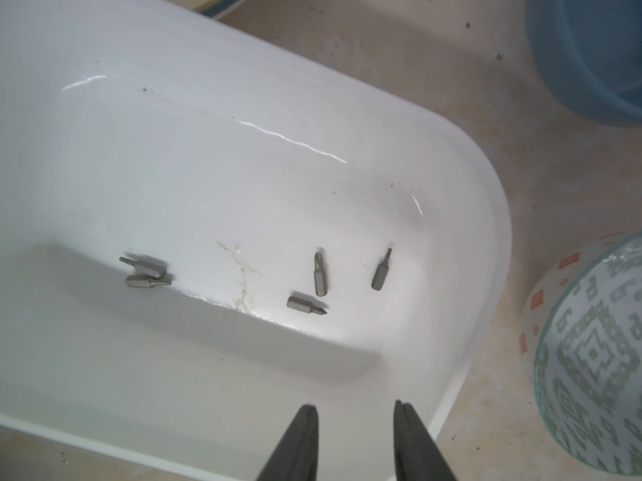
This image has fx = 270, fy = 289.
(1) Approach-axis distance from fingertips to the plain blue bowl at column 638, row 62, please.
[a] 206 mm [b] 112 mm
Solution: b
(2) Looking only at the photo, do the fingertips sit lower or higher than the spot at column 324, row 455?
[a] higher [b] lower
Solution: a
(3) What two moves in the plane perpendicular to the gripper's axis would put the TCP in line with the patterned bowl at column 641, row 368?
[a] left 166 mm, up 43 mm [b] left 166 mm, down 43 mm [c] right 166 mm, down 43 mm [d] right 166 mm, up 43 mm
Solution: c
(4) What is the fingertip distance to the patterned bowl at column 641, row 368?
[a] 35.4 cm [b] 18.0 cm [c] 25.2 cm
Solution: b
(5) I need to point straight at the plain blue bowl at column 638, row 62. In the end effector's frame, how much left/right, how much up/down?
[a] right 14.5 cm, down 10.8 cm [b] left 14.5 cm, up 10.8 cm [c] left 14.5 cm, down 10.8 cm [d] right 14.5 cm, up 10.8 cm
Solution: d
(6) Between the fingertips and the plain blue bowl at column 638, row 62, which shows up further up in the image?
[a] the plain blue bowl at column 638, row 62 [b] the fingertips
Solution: a
